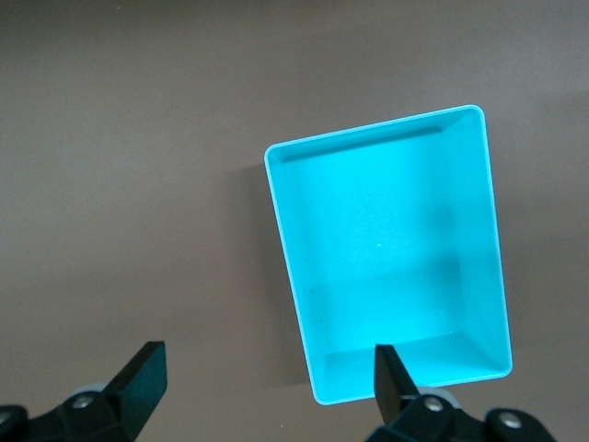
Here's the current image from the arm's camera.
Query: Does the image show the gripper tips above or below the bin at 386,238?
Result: Below
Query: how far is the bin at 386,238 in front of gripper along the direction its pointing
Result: 34.0 cm
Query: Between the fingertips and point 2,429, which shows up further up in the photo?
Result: The fingertips
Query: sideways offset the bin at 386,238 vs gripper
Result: Right: 14.1 cm
